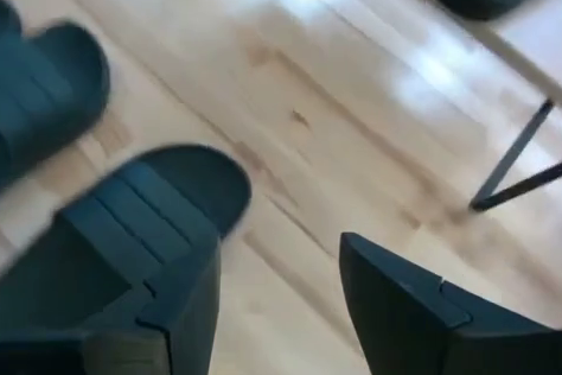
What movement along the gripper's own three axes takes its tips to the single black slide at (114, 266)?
In the tool frame, the single black slide at (114, 266) is offset from the fingertips by 10.5 cm to the left, 8.8 cm down and 12.9 cm forward.
